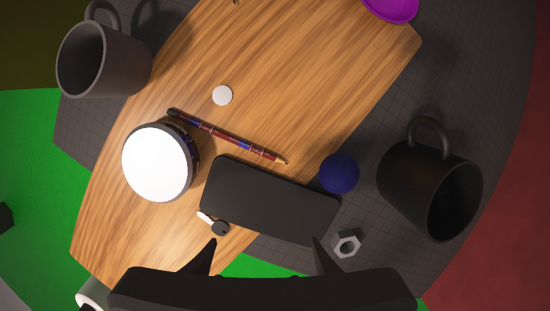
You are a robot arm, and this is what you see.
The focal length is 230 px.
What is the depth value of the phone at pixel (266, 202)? That's 24cm.
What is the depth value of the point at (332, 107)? That's 23cm.
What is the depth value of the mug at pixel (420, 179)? That's 17cm.
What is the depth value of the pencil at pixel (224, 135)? That's 23cm.
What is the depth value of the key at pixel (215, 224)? That's 25cm.
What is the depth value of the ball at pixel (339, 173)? That's 21cm.
